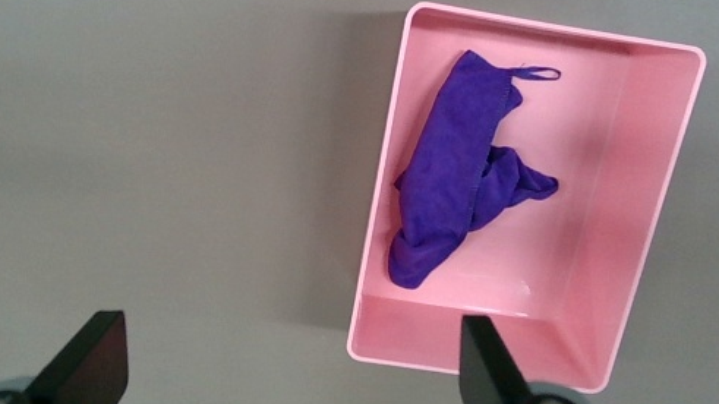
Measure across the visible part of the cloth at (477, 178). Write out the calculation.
Actual size ≈ 11.9 cm
Edge pixels: (414, 149), (524, 200)
Size in pixels = sqrt((524 - 414)^2 + (200 - 149)^2) = 121 px
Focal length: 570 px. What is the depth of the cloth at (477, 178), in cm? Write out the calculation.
Depth = focal length * actual size / size in pixels = 570 * 11.9 / 121 = 56.1 cm
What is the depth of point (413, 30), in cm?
54.0
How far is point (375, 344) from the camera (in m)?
0.527
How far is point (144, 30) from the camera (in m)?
0.546
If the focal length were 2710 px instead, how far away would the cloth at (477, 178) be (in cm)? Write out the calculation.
Depth = focal length * actual size / size in pixels = 2710 * 11.9 / 121 = 266.5 cm
